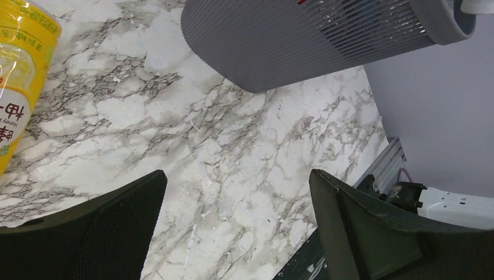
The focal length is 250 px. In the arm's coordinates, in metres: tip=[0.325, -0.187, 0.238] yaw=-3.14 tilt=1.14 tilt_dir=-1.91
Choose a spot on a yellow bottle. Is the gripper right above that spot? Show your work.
Yellow bottle: pixel (17, 76)
Where the gripper would land: (138, 179)
Gap right in the image ≈ -0.122 m
Gap up in the image ≈ 0.087 m
Image right, in the arm's axes = (cos(yaw), sin(yaw)) = (cos(-3.14), sin(-3.14)) = (-1.000, -0.002)
Image up, in the arm's axes = (-sin(yaw), cos(yaw)) = (0.002, -1.000)
Move = gap right × image right + gap up × image up = -0.122 × (-1.000, -0.002) + 0.087 × (0.002, -1.000) = (0.122, -0.087) m
New position = tip + move = (0.325, -0.187) + (0.122, -0.087) = (0.447, -0.274) m
Distance to move = √(0.122² + (-0.087)²) = 0.150 m
Lined up (within 0.02 m)? 0.150 ≥ 0.02, so no
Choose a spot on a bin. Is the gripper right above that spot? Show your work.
Bin: pixel (279, 41)
Where the gripper would land: (138, 179)
Gap right in the image ≈ 0.112 m
Gap up in the image ≈ 0.162 m
Image right, in the arm's axes = (cos(yaw), sin(yaw)) = (cos(-3.14), sin(-3.14)) = (-1.000, -0.002)
Image up, in the arm's axes = (-sin(yaw), cos(yaw)) = (0.002, -1.000)
Move = gap right × image right + gap up × image up = 0.112 × (-1.000, -0.002) + 0.162 × (0.002, -1.000) = (-0.112, -0.162) m
New position = tip + move = (0.325, -0.187) + (-0.112, -0.162) = (0.213, -0.349) m
Distance to move = √((-0.112)² + (-0.162)²) = 0.197 m
Lined up (within 0.02 m)? 0.197 ≥ 0.02, so no
